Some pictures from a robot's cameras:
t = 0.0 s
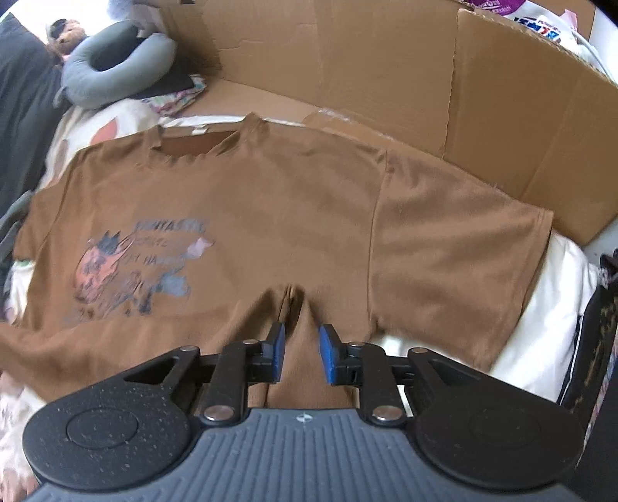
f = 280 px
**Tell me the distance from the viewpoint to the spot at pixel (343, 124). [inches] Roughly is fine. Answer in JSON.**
{"result_in": 16}

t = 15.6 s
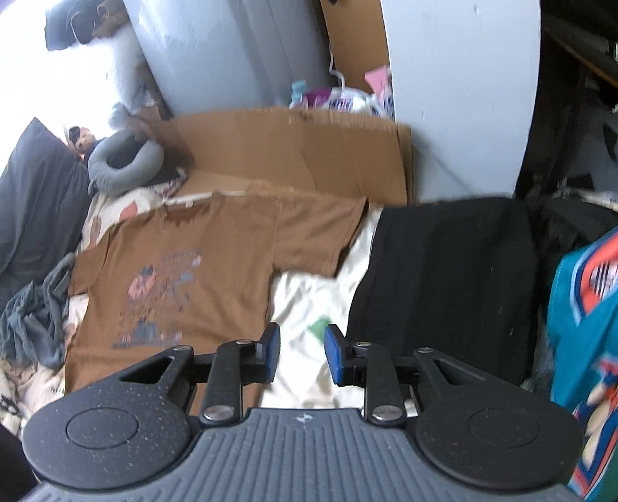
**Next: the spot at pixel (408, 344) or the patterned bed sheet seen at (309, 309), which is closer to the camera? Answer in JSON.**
{"result": "spot at pixel (408, 344)"}

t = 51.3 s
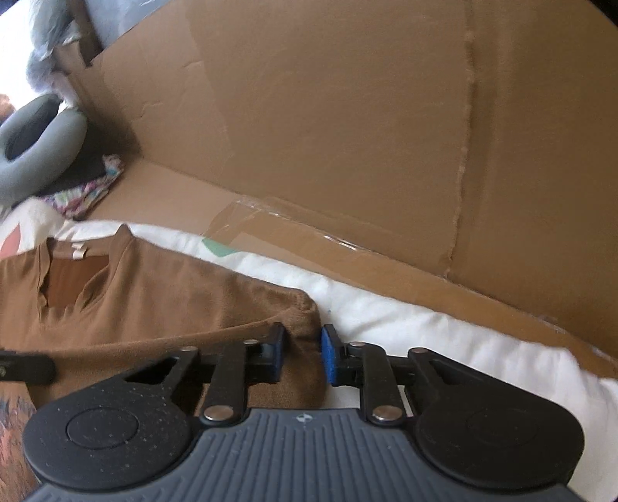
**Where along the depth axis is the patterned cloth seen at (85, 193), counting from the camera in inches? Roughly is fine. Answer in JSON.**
{"result_in": 15}

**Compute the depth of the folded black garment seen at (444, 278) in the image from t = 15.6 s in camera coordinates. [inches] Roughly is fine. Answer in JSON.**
{"result_in": 14}

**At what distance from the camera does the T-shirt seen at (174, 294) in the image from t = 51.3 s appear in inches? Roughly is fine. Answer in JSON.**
{"result_in": 8}

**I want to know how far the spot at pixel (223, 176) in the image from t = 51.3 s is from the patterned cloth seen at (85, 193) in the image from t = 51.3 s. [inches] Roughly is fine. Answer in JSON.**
{"result_in": 11}

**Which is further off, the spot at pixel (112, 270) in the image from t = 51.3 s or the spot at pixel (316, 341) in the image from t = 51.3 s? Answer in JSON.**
{"result": "spot at pixel (112, 270) in the image from t = 51.3 s"}

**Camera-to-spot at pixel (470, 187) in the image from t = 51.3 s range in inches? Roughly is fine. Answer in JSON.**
{"result_in": 5}

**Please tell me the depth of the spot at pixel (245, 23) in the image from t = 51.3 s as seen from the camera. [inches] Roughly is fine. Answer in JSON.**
{"result_in": 5}

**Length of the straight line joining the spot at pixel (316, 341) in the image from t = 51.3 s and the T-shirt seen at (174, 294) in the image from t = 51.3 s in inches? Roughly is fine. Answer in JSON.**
{"result_in": 5}

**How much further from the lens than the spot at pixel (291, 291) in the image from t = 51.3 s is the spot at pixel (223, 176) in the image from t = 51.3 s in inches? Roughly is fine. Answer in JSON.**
{"result_in": 5}

